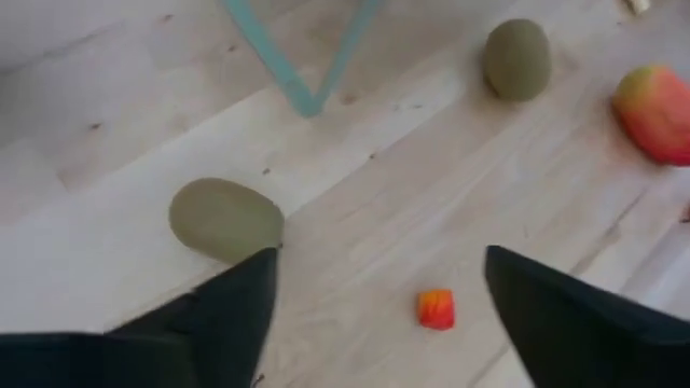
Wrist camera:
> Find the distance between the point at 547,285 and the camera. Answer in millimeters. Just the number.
78
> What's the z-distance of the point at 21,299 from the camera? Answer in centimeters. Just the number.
20.4
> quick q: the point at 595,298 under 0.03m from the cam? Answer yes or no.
No.
